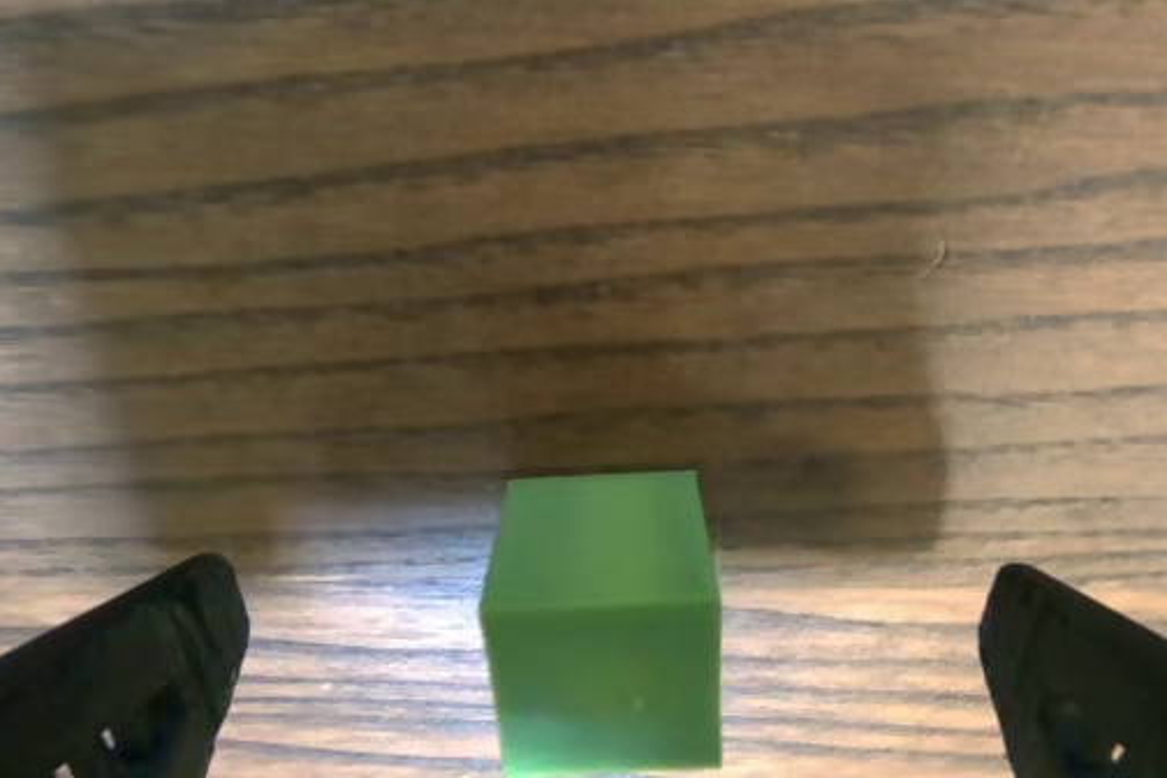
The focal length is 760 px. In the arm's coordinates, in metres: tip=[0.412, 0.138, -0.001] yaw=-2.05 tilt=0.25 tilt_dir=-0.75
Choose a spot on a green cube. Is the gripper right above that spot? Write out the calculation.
Green cube: pixel (600, 617)
Where the gripper would land: (615, 593)
Offset right in the picture ≈ -0.002 m
Offset up in the picture ≈ 0.008 m (as if seen from straight overhead; perspective puts the point's pixel below the landing spot)
Picture right, in the arm's axes = (cos(yaw), sin(yaw)) = (cos(-2.05), sin(-2.05)) = (-0.461, -0.887)
Picture up, in the arm's axes = (-sin(yaw), cos(yaw)) = (0.887, -0.461)
Move = offset right × picture right + offset up × picture up = -0.002 × (-0.461, -0.887) + 0.008 × (0.887, -0.461) = (0.008, -0.002) m
Goal = tip + move = (0.412, 0.138) + (0.008, -0.002) = (0.420, 0.136) m
Length of the move = √(0.008² + (-0.002)²) = 0.008 m
Lined up (within 0.02 m)? 0.008 < 0.02, so yes
